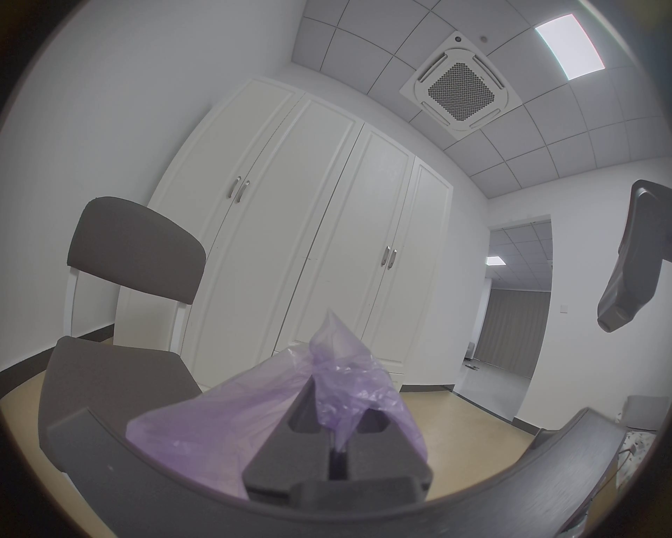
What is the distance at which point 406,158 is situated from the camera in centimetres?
99.7

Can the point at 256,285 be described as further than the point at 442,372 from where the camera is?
No

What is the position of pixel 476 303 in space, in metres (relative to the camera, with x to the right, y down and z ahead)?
(1.903, 0.453, 2.052)

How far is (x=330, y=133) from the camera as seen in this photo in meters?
0.83

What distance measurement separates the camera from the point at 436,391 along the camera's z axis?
181.8 centimetres

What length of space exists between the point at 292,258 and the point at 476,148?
2.57m

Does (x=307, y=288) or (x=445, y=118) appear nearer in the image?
(x=307, y=288)

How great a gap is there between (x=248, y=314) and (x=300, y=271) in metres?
0.29

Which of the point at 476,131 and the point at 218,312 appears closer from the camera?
the point at 218,312

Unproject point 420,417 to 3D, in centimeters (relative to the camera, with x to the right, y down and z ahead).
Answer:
(70.2, 123.9, 116.6)

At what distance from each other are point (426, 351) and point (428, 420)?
28.79 inches

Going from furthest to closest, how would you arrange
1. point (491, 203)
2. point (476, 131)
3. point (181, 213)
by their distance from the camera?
point (491, 203) > point (476, 131) > point (181, 213)

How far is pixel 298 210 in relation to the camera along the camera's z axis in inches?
30.86

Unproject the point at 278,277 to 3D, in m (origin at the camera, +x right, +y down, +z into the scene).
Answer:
(-0.246, 0.035, 0.755)

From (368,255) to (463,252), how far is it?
5.776 feet

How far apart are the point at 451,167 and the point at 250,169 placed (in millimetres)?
2463

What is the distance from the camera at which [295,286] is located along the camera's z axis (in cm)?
77.8

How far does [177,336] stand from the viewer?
42.8 cm

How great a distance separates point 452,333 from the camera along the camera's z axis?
1878 mm

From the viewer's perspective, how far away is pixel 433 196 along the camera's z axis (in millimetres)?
1062

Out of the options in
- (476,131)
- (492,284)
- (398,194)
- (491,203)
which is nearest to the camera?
(398,194)

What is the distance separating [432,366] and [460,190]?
87.90 inches

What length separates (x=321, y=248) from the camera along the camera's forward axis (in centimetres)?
81.8
